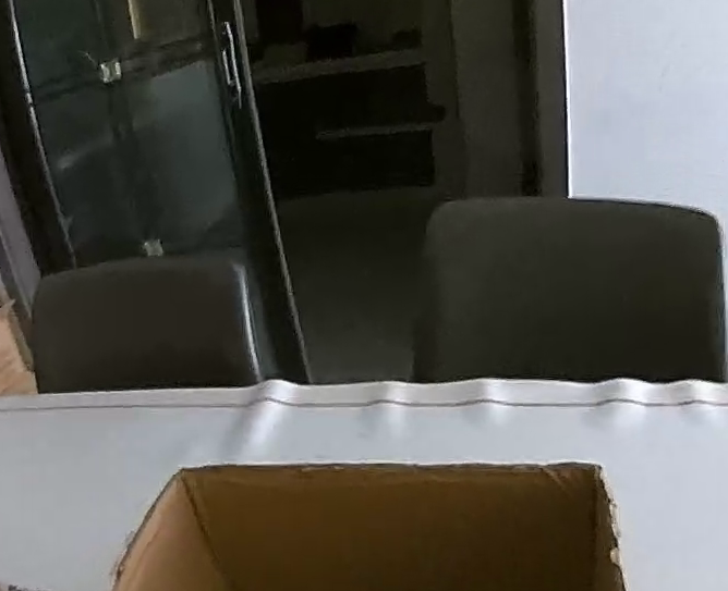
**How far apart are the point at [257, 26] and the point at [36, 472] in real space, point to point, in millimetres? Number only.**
3078

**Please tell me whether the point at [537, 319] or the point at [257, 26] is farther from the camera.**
point at [257, 26]

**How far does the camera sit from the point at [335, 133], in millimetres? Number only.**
3412

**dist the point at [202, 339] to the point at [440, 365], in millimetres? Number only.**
294

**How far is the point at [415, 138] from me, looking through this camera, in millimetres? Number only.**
3336

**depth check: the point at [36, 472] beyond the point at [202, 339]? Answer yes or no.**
No

